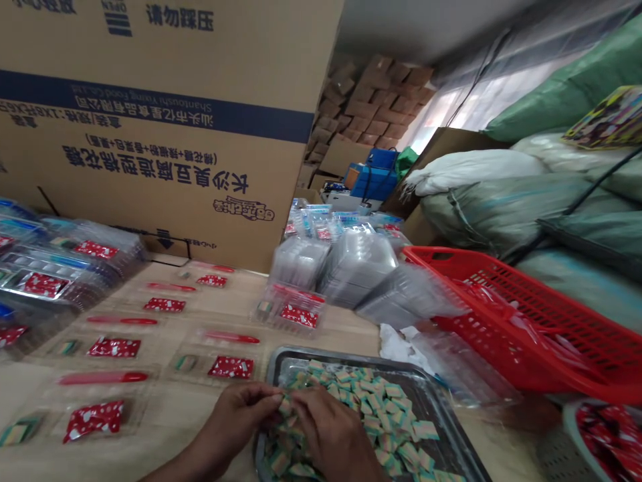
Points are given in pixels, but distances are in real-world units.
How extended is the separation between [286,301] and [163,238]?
0.410 meters

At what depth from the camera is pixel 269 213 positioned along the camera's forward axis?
1.487ft

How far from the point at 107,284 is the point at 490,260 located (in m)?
1.080

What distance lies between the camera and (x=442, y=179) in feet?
3.792

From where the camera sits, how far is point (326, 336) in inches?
17.90

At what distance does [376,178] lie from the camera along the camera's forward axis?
1602mm

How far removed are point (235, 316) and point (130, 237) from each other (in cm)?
35.2

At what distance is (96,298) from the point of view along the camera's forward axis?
0.360m

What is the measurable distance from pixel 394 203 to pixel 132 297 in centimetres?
160.2

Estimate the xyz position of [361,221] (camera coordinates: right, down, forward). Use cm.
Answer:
(15.9, -10.9, 93.9)

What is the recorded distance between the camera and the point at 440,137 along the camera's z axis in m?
1.235

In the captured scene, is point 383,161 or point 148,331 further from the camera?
point 383,161

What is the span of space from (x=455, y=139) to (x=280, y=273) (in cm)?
126.5

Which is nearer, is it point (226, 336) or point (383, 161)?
point (226, 336)

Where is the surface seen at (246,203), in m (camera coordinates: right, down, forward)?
(-0.164, -0.109, 0.440)

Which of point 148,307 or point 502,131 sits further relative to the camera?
point 502,131

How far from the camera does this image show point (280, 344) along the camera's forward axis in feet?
1.351

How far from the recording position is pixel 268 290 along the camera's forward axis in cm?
49.6

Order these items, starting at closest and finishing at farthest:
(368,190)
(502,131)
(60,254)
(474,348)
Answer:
(60,254)
(474,348)
(502,131)
(368,190)

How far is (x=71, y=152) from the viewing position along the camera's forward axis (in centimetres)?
34.5

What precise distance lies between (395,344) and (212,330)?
38.1 cm

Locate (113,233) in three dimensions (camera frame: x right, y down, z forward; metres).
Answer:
(-0.490, -0.024, 0.416)

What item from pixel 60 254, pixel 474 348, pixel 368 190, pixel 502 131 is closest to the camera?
pixel 60 254
